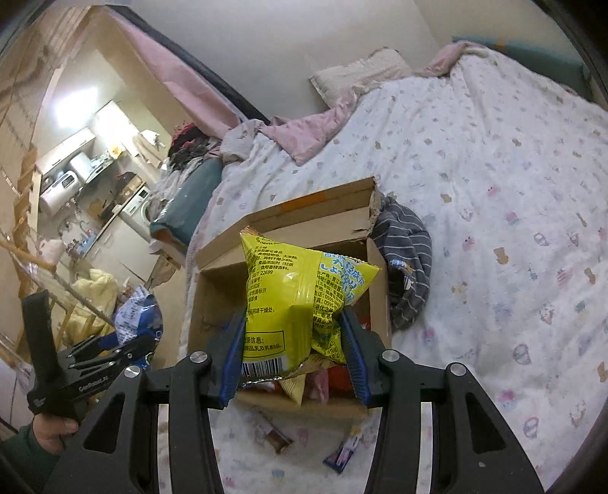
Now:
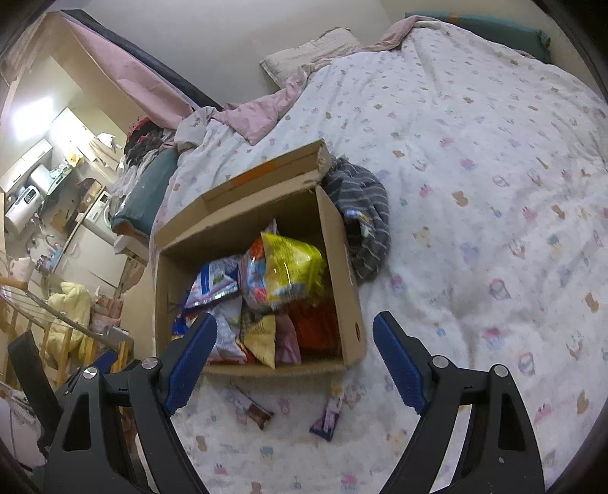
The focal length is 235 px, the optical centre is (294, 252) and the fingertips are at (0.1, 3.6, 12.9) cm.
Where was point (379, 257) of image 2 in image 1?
[417, 309]
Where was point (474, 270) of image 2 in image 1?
[503, 332]
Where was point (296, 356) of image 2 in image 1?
[324, 394]
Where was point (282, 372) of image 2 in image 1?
[307, 408]
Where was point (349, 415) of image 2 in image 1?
[362, 453]
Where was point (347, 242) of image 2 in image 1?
[388, 290]
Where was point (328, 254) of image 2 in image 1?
[371, 305]
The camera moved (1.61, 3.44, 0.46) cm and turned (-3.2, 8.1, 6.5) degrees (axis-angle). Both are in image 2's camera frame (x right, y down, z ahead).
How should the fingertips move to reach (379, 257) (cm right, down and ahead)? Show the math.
In image 1: (417, 309)
Lens distortion: too large to triangulate
Depth ≈ 27.4 cm
Right of the camera ≈ 10.4 cm
Down from the camera ≈ 0.5 cm
From the fingertips = (right, down, depth) − fingertips = (10.4, 0.5, 27.4) − (0.1, 3.6, 12.9) = (10.3, -3.1, 14.5) cm
Between the fingers? no
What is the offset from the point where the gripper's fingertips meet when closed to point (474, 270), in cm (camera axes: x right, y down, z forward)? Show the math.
In image 1: (503, 332)
Lens distortion: too large to triangulate
Depth ≈ 21.0 cm
Right of the camera ≈ 20.7 cm
Down from the camera ≈ 2.0 cm
From the fingertips = (right, down, depth) − fingertips = (20.7, 2.0, 21.0) − (0.1, 3.6, 12.9) = (20.6, -1.6, 8.1) cm
Between the fingers? no
